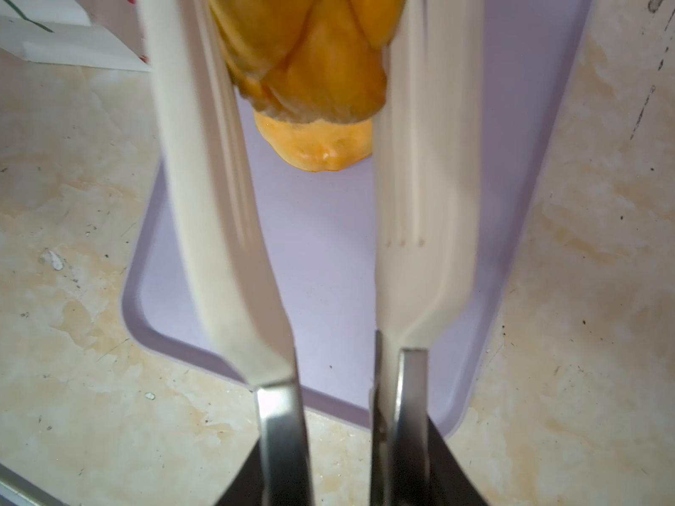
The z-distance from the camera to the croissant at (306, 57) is 6.1 cm.
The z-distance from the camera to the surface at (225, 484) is 23.0 cm.
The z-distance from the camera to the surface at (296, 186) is 21.8 cm.
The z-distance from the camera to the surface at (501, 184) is 20.9 cm.
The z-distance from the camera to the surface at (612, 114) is 20.8 cm.
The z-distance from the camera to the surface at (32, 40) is 20.0 cm.
